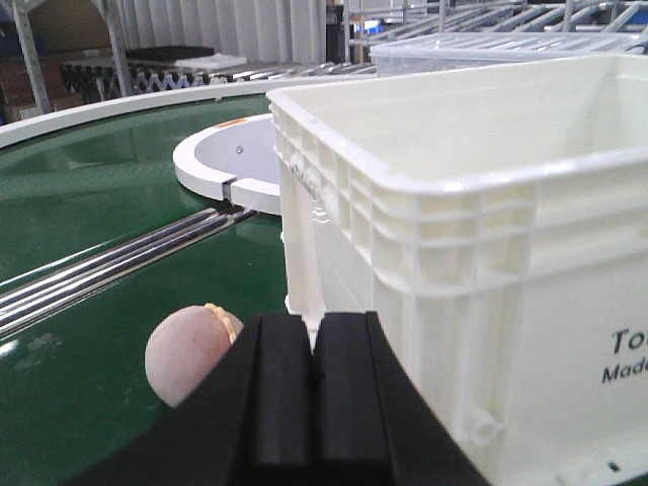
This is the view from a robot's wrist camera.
Can you see the white hub disc? Yes or no?
Yes.

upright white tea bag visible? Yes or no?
No.

Compare the surface at 305,285 with the surface at 142,174: which one is closer to the camera?
The surface at 305,285.

